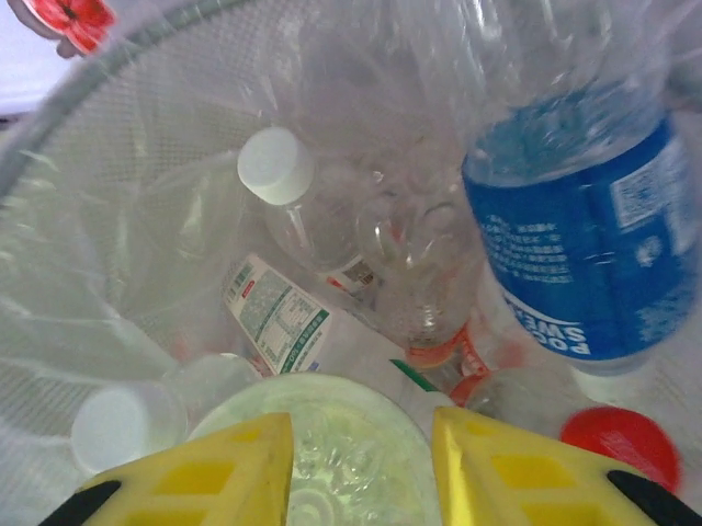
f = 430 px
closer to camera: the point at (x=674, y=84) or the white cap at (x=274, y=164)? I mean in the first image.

The white cap at (x=274, y=164).

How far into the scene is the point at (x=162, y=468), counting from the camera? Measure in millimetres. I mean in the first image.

68 millimetres.

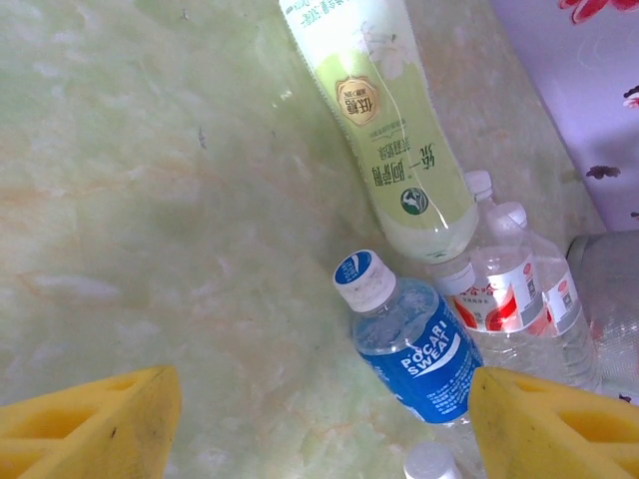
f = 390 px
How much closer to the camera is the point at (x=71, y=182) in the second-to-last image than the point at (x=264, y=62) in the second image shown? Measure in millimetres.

61 millimetres.

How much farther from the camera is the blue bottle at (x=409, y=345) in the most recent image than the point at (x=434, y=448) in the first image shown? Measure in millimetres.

123 millimetres.

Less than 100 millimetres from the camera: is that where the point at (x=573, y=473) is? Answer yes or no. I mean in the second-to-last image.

Yes.

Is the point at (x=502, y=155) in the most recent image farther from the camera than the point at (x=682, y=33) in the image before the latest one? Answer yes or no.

Yes.

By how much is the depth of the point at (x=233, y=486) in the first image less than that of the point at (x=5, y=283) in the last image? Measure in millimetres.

80 millimetres.

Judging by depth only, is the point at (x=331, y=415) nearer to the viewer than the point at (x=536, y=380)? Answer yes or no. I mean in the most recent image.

No.

